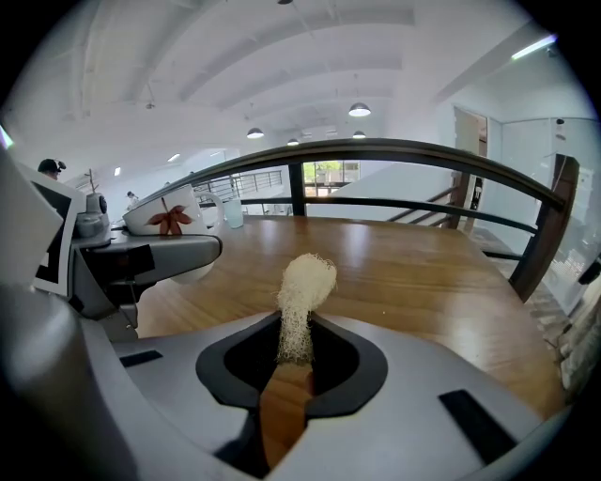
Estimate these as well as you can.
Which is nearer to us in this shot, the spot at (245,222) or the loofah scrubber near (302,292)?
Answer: Of the spot at (245,222) and the loofah scrubber near (302,292), nearest the camera position is the loofah scrubber near (302,292).
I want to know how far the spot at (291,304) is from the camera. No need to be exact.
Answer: The spot at (291,304) appears at a camera distance of 98 mm.
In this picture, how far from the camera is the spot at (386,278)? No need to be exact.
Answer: Along the camera's viewing axis, the spot at (386,278) is 237 mm out.
